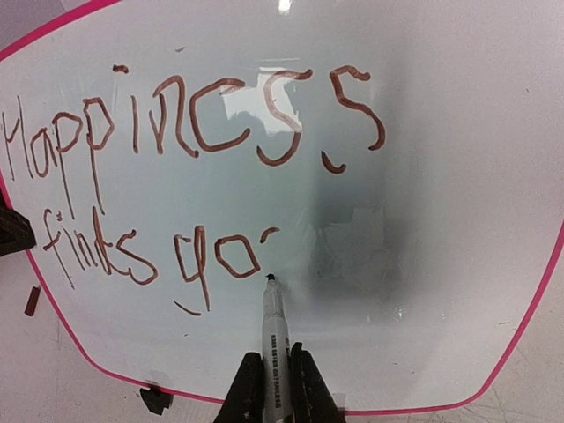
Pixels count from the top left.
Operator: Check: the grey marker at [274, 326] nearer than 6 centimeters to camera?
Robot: no
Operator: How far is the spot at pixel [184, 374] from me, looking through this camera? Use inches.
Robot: 8.1 inches.
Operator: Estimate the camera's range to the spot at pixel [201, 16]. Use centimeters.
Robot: Roughly 10.3 centimeters.
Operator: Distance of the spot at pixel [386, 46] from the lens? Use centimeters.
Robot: Estimated at 10.0 centimeters.
